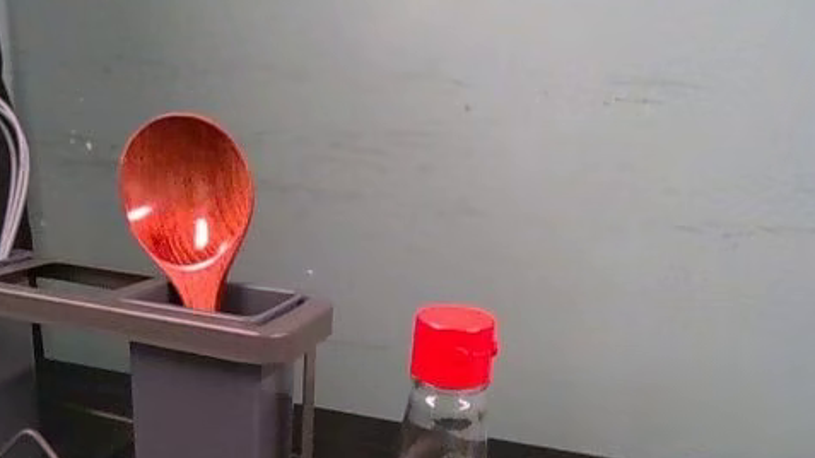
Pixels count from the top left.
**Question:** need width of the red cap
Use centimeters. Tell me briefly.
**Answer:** Maybe 2.8 cm.

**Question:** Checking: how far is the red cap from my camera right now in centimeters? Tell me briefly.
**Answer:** Depth: 22.7 cm.

